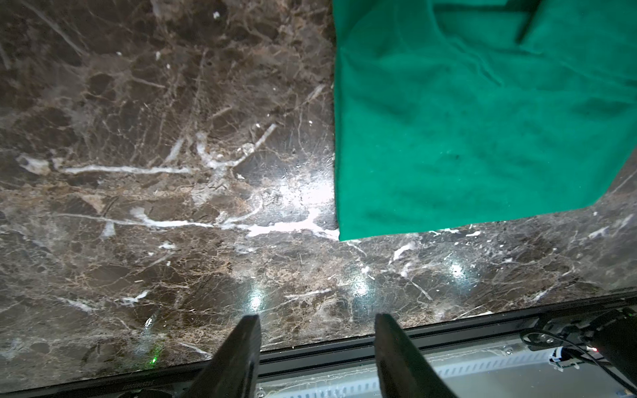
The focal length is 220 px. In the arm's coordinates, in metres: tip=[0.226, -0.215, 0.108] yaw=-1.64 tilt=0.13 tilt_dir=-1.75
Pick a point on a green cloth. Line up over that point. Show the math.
Green cloth: pixel (485, 102)
Spot straight below the gripper: (300, 205)
Error right in the picture ≈ 0.133 m
Error up in the picture ≈ 0.072 m
Picture right, in the arm's axes = (cos(yaw), sin(yaw)) = (cos(-1.64), sin(-1.64)) = (-0.069, -0.998)
Picture up, in the arm's axes = (-sin(yaw), cos(yaw)) = (0.998, -0.069)
Move = error right · picture right + error up · picture up = 0.133 · (-0.069, -0.998) + 0.072 · (0.998, -0.069) = (0.063, -0.138) m
Goal = tip + move = (0.226, -0.215) + (0.063, -0.138) = (0.289, -0.353) m
Distance to move = √(0.063² + (-0.138)²) = 0.152 m
Lined up before the move (within 0.02 m)? 0.152 ≥ 0.02, so no
